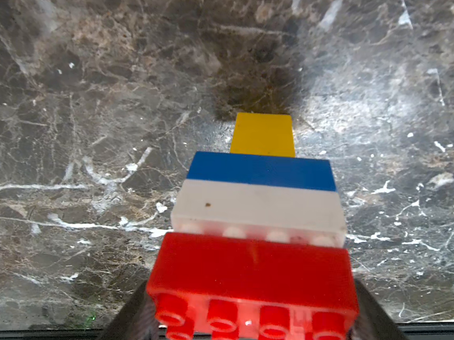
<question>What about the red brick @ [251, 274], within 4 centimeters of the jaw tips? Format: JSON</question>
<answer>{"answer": true}</answer>
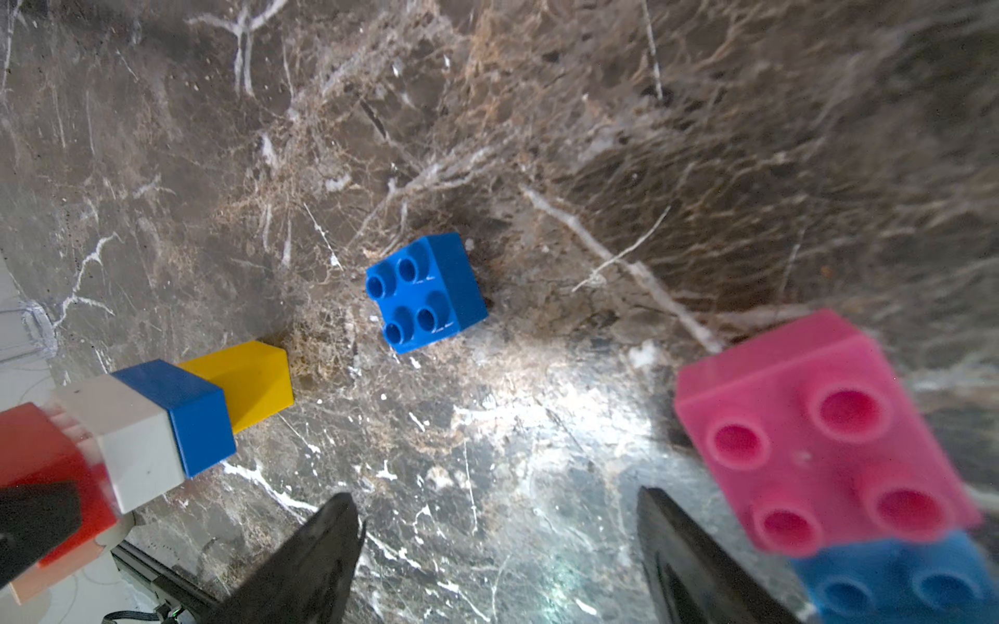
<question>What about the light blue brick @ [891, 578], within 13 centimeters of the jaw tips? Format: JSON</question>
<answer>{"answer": true}</answer>
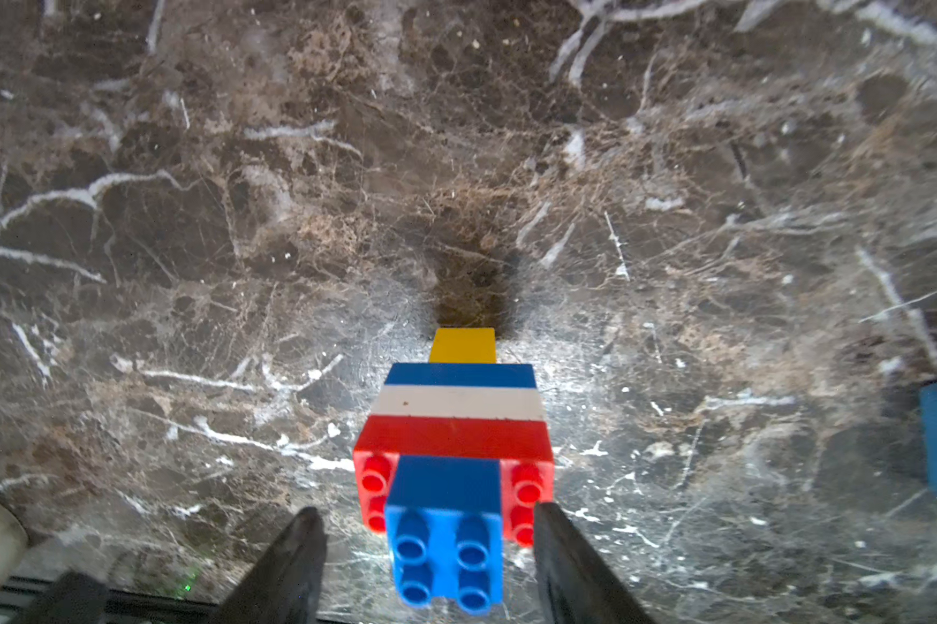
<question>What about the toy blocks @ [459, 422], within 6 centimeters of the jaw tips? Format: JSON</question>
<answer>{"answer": true}</answer>
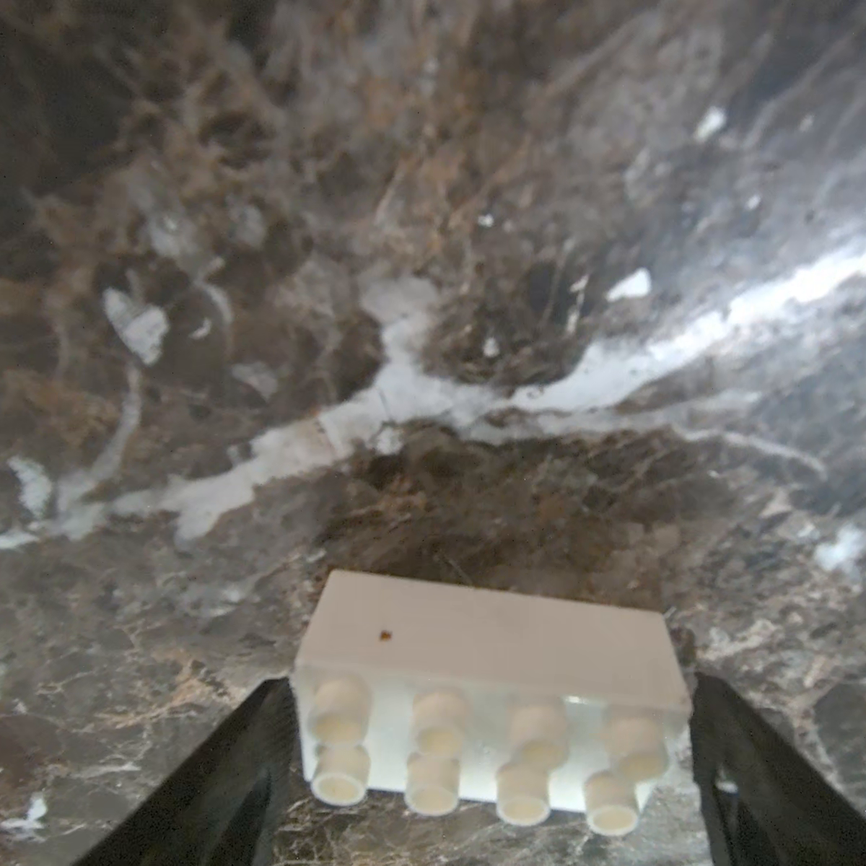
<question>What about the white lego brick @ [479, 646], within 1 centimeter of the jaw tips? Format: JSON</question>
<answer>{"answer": false}</answer>
